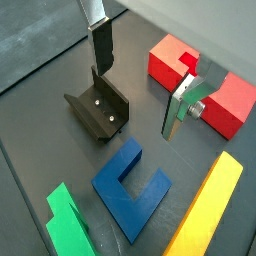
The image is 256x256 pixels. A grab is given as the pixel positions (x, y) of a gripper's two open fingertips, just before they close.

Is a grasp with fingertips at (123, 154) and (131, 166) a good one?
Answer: No

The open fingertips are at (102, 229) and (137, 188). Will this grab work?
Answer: Yes

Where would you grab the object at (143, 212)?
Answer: [[105, 220], [129, 189]]

